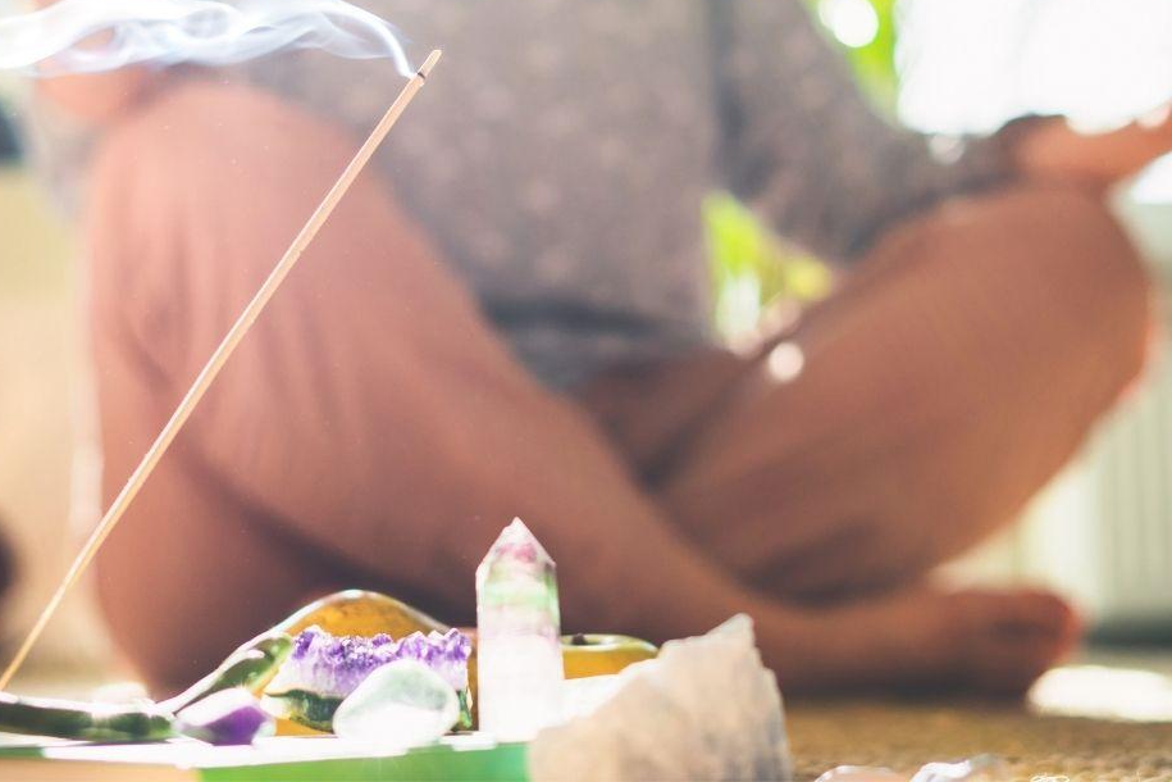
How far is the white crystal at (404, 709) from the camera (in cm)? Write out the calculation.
Opposite edges: (334, 714), (459, 713)
Actual size ≈ 4.0 cm
Size in the image = √((459 - 334)² + (714 - 713)²) = 125 px
Focal length ≈ 1580 px
Distance = focal length × actual size / size in the image = 1580 × 4.0 / 125 = 50.6 cm
